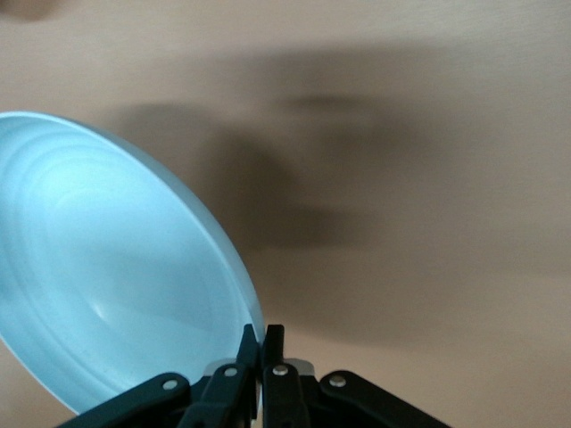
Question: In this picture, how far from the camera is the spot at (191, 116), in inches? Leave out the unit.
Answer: 9.9

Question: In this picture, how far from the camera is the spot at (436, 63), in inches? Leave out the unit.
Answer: 7.7

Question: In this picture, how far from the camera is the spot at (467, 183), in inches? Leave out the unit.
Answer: 8.5

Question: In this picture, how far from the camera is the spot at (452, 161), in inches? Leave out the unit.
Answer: 8.4

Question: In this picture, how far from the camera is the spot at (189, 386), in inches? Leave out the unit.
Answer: 4.4

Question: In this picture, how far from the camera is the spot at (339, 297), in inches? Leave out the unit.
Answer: 11.1

